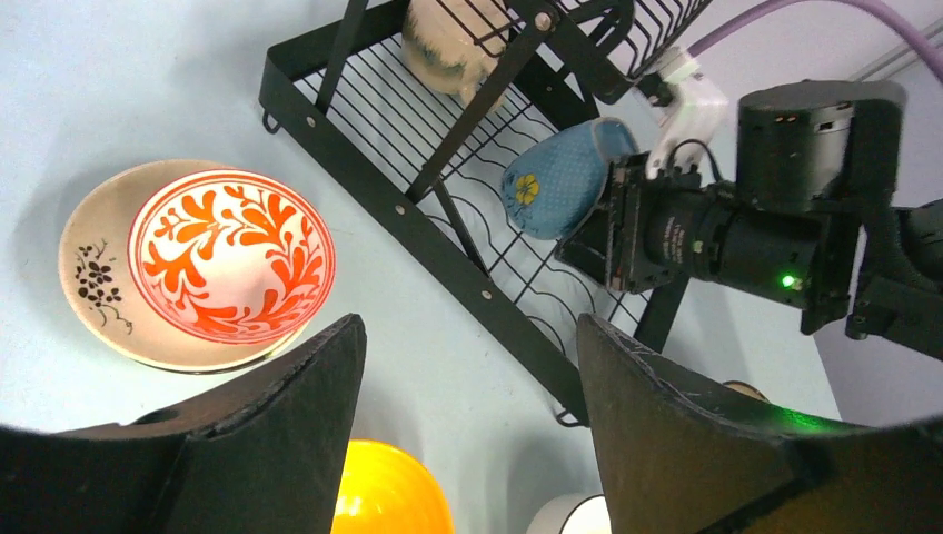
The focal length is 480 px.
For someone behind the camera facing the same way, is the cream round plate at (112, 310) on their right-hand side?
no
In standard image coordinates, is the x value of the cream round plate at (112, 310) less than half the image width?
yes
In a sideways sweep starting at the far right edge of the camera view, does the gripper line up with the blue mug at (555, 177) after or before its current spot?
before
